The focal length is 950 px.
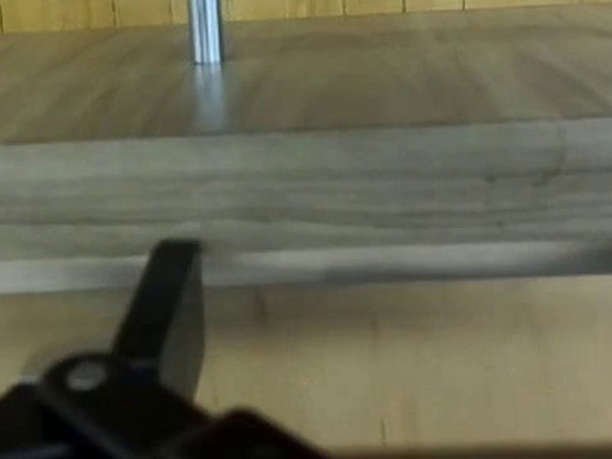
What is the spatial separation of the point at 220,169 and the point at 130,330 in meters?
0.03

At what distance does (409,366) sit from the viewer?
0.932 feet

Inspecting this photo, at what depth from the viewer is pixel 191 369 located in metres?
0.15

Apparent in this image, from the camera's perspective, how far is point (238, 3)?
3.044 ft

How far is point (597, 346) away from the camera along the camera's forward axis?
0.922ft

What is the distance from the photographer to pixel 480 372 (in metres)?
0.28

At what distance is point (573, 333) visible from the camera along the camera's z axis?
0.28 m

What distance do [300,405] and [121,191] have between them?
0.15m

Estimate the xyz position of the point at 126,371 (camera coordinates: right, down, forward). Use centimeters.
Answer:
(-2.2, 1.7, 11.5)

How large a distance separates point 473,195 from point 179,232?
47 millimetres

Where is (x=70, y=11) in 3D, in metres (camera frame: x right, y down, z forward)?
(-0.234, -0.218, 0.929)

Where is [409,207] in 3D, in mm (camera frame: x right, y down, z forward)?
(16, -4, 151)

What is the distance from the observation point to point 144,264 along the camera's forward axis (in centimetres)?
15.6

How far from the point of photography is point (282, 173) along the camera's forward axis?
5.88 inches

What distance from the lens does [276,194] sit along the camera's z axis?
0.15 meters
